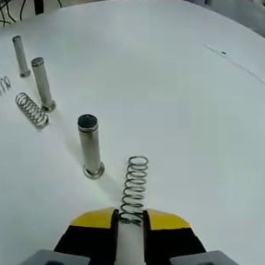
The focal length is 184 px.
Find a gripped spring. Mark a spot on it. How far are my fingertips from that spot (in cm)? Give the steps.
Where the fingertips would meet: pixel (132, 214), depth ~ 12.5 cm
Gripped spring: pixel (135, 183), depth ~ 14.0 cm
Forward = object depth - fingertip depth = 14.0 - 12.5 = 1.5 cm
Right of the fingertips ~ 0.3 cm
Down from the fingertips ~ -2.0 cm
Total distance = sqrt(forward**2 + right**2 + down**2) = sqrt(1.5**2 + 0.3**2 + (-2.0)**2) = 2.5 cm
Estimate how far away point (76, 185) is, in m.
0.134
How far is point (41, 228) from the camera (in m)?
0.109
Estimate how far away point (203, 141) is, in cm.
17.4
